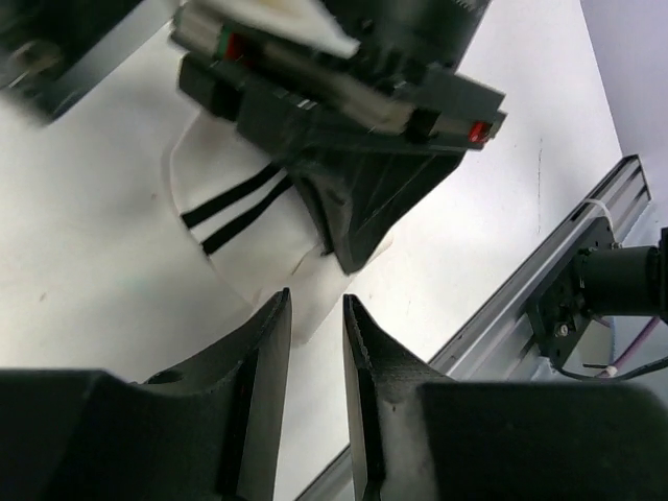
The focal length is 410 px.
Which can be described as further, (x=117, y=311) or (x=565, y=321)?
(x=565, y=321)

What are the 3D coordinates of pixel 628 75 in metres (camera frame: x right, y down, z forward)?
(0.390, -0.234, 0.532)

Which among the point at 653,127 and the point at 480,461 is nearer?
the point at 480,461

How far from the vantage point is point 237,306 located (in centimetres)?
19.0

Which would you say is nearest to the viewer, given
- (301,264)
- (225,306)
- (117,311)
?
(117,311)

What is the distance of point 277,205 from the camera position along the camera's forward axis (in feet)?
0.679

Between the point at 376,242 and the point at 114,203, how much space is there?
114mm

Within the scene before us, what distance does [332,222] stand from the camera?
0.544ft

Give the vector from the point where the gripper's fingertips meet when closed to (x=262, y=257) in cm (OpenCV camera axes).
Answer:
(-2.8, -1.6, 5.1)

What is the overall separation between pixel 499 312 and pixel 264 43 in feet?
0.929

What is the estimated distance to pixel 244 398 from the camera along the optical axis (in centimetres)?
7.8

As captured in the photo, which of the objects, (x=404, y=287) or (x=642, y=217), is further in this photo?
(x=642, y=217)

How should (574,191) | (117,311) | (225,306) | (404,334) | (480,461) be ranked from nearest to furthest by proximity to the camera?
(480,461) → (117,311) → (225,306) → (404,334) → (574,191)

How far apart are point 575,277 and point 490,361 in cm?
14.6

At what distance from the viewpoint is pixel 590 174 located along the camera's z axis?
46.5 cm

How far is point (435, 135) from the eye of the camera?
12.8cm

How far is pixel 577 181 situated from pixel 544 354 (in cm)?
20.8

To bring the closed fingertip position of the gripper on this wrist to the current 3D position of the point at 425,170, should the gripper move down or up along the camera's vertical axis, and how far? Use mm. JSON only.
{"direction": "up", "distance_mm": 52}

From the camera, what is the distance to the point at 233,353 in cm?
9.0

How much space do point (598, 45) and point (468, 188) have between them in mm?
406

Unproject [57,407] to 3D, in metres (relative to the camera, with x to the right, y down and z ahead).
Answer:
(-0.022, 0.012, 0.032)

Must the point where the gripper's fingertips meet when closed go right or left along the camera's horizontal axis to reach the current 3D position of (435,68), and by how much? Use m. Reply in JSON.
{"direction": "right", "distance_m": 0.031}

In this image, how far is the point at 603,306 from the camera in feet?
1.213

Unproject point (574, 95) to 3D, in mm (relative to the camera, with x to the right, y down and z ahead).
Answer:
(276, -180, 461)

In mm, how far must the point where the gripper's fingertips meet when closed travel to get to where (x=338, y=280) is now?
74

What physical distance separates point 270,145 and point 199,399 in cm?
6.2

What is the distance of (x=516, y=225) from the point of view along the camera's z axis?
1.152 feet
